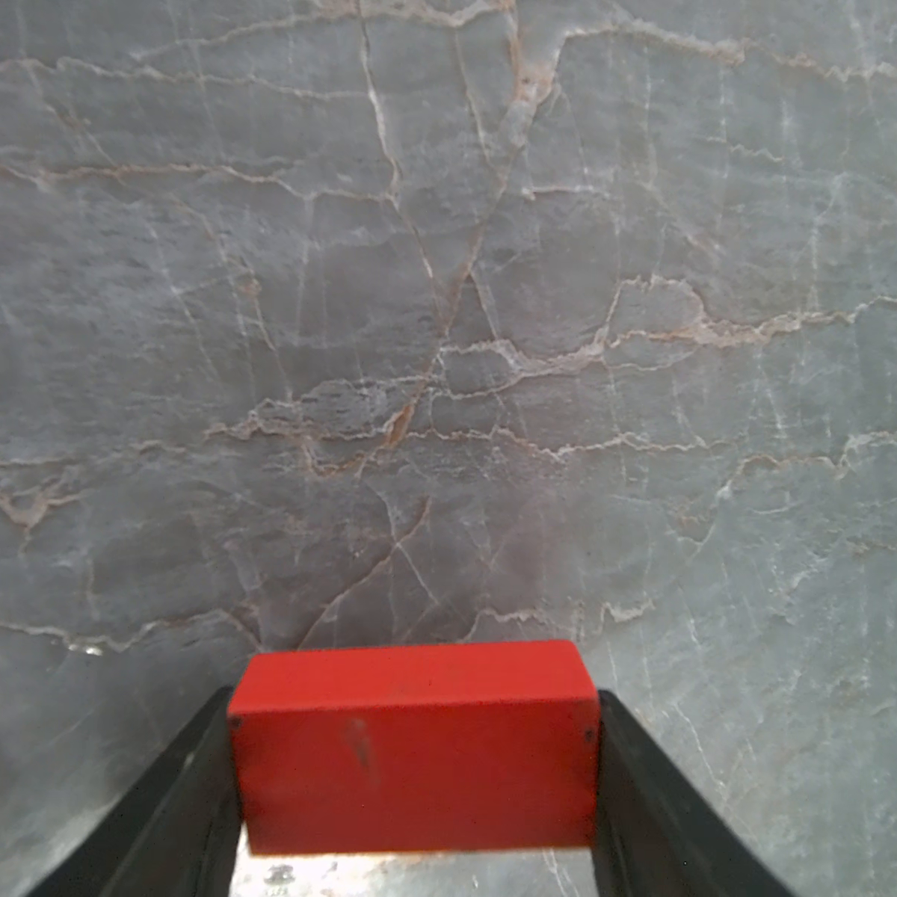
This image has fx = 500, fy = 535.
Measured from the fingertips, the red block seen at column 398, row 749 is 0.6 in away.
